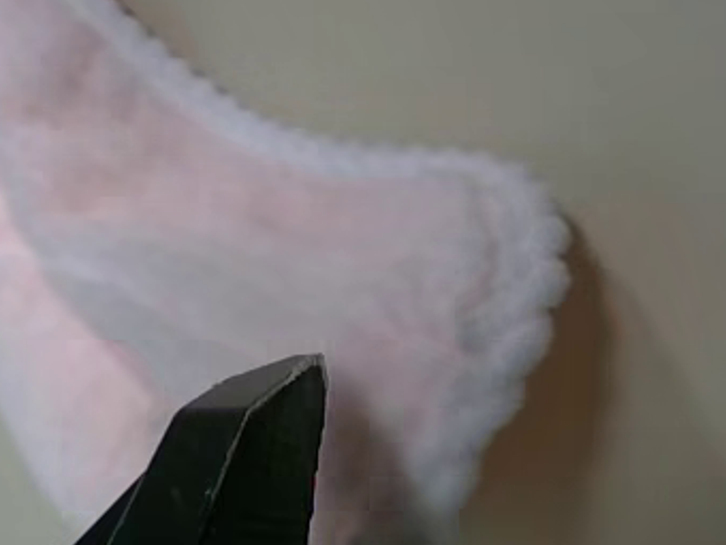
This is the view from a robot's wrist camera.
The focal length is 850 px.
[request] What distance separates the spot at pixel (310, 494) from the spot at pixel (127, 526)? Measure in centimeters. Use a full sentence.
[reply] As the crow flies, the spot at pixel (310, 494) to the spot at pixel (127, 526) is 2.6 cm.
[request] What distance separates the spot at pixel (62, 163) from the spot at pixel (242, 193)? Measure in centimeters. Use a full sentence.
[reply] As the crow flies, the spot at pixel (62, 163) to the spot at pixel (242, 193) is 6.3 cm.
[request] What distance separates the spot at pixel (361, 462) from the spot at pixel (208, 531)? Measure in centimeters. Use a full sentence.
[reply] As the crow flies, the spot at pixel (361, 462) to the spot at pixel (208, 531) is 3.8 cm.
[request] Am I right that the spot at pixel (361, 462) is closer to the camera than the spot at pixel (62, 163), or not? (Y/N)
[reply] Y
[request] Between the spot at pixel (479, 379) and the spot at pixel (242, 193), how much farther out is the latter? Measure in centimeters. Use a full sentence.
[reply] The front-to-back separation from the spot at pixel (479, 379) back to the spot at pixel (242, 193) is 6.2 cm.
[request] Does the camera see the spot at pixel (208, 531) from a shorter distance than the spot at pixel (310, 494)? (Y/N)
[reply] Y
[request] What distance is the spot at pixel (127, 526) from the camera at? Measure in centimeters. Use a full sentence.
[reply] In this image, the depth of the spot at pixel (127, 526) is roughly 6.7 cm.
